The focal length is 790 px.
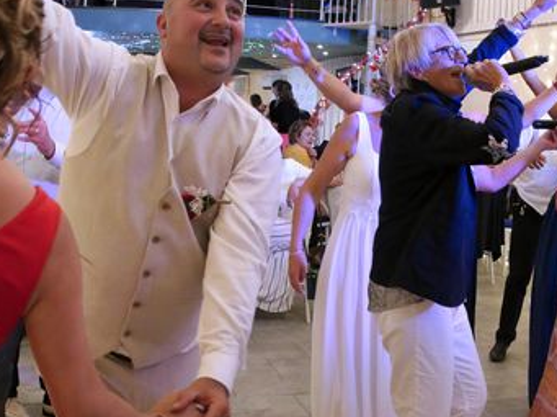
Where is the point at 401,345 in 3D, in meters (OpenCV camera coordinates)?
(0.40, 0.45, 2.55)

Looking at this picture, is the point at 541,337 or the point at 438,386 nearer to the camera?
the point at 438,386

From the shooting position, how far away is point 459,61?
256 centimetres

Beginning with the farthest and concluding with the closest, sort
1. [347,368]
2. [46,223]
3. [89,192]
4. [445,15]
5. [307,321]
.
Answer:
1. [445,15]
2. [307,321]
3. [347,368]
4. [89,192]
5. [46,223]

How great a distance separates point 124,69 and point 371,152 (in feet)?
5.46

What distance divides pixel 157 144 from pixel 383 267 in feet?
3.33

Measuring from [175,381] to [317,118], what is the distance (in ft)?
24.5

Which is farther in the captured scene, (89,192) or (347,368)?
(347,368)

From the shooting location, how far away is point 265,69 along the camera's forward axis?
56.5ft

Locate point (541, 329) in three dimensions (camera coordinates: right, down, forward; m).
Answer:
(1.29, 0.59, 3.78)

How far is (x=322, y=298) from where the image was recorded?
3324mm

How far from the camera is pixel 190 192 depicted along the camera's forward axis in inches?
74.1

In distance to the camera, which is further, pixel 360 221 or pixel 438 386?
pixel 360 221

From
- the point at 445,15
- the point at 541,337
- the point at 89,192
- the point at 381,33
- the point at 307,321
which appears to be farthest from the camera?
the point at 381,33

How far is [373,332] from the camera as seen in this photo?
3.26 meters

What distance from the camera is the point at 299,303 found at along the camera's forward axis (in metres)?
6.96

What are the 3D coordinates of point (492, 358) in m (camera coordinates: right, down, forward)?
(1.47, 1.03, 5.31)

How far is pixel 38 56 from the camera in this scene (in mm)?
1195

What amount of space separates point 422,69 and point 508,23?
1.90ft

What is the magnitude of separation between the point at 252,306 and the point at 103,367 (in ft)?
1.46

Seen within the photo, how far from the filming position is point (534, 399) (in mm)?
3615

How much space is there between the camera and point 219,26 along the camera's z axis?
6.25 feet

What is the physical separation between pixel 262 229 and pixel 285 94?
916cm
